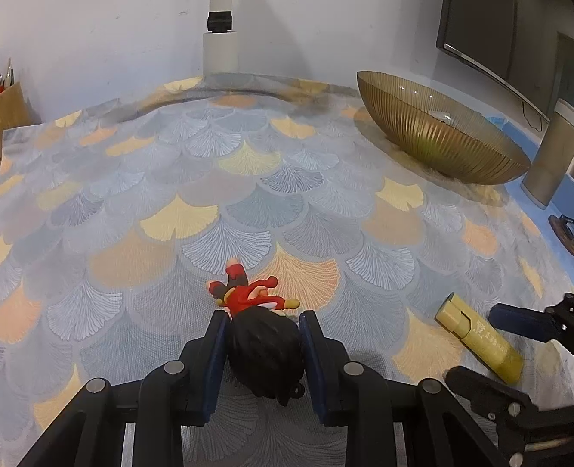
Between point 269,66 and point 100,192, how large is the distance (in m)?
0.335

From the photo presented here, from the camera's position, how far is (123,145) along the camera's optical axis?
0.246 metres

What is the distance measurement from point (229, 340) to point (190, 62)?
415 mm

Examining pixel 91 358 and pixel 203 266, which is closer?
pixel 91 358

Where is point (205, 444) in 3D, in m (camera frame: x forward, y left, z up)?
(0.083, 0.033, -0.090)

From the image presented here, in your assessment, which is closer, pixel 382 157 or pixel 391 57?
pixel 382 157

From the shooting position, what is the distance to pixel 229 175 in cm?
21.9

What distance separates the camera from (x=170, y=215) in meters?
0.177

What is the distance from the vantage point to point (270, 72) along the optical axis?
0.385 meters

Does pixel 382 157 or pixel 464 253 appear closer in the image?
pixel 464 253

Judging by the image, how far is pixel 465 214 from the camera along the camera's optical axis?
228mm

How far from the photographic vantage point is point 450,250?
0.613 feet

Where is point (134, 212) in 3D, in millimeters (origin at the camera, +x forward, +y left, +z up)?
(175, 114, 17)

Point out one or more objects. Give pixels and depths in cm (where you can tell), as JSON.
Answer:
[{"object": "pencil holder", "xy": [3, 113]}, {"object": "white post", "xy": [220, 40], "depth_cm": 26.5}, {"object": "patterned tablecloth", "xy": [179, 178], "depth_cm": 20.9}, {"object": "ribbed golden bowl", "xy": [437, 135], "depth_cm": 21.2}, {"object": "monitor", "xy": [515, 27]}]

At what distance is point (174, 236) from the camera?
16.4cm

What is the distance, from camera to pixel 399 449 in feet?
0.294

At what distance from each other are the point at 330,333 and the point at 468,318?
0.091 metres

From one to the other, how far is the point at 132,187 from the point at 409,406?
0.775 feet
